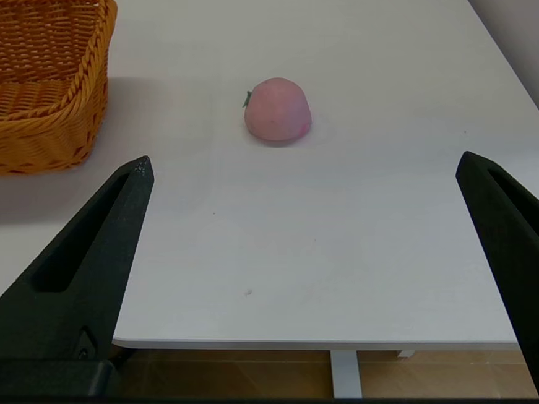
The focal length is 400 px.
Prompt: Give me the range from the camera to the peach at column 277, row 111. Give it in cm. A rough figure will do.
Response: Depth: 39 cm.

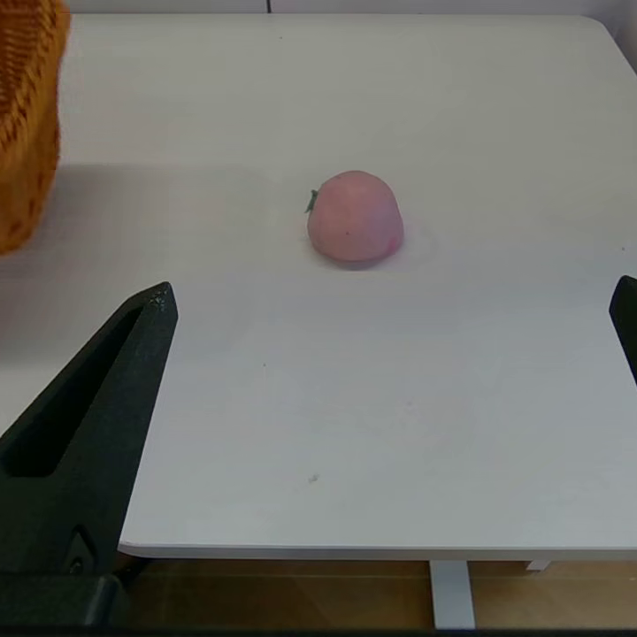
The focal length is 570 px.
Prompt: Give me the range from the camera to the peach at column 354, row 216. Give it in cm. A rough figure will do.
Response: Depth: 39 cm.

